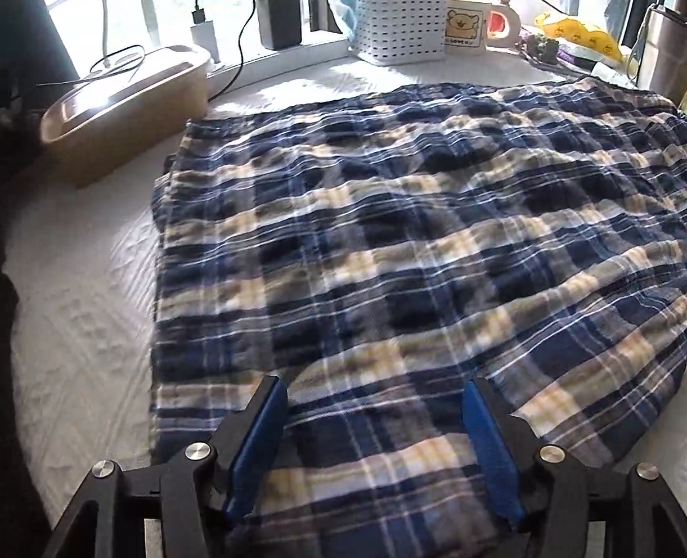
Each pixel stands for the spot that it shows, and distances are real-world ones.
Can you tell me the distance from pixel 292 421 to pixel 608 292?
14.1cm

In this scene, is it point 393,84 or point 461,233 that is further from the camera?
point 393,84

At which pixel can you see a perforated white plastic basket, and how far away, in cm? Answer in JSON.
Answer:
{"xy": [401, 18], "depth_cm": 28.3}

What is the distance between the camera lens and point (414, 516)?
0.260 ft

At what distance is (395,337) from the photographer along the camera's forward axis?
12.7 cm

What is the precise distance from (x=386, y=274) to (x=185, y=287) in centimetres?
8.8

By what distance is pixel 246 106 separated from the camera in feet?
0.923

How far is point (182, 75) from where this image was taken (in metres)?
0.224

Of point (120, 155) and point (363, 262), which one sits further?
point (120, 155)

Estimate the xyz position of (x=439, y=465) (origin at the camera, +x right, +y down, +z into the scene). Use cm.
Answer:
(2.8, 5.6, 9.0)

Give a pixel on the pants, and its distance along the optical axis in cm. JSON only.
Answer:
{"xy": [378, 240], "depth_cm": 15.2}

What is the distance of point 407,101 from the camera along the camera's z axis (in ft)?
0.731

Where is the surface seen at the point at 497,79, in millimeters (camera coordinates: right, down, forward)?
(160, -221, 302)

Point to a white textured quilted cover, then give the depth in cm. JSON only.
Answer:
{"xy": [80, 319], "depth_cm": 14.8}

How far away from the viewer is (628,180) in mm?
163

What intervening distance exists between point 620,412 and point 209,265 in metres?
0.179

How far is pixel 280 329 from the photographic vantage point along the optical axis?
0.434ft

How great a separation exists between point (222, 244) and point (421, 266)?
0.092 m

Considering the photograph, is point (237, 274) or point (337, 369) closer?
point (337, 369)

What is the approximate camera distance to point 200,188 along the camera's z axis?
182 millimetres
